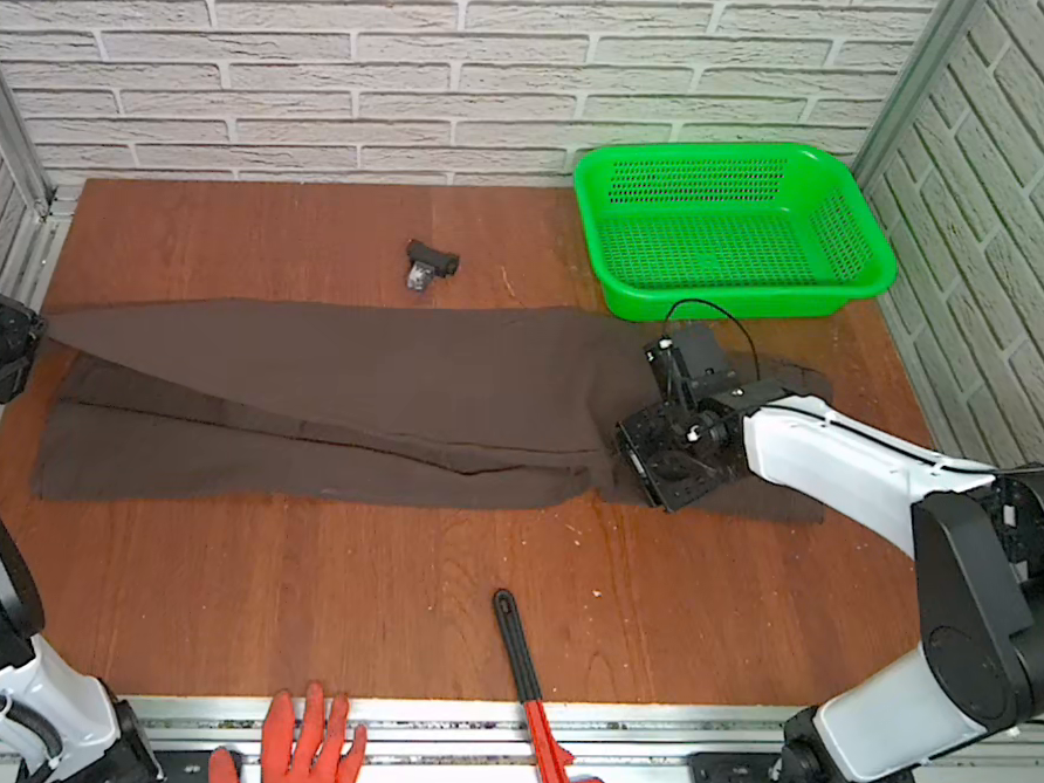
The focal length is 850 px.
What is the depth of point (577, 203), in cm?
112.0
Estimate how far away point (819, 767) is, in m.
0.666
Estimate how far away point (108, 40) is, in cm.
109.1
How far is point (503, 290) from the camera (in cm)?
113.9
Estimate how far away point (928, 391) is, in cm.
110.3
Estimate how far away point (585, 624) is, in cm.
86.4
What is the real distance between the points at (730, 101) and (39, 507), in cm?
101.7
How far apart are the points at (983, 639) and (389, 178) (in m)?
0.937
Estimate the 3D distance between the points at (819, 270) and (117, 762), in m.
1.012
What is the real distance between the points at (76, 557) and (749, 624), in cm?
70.3
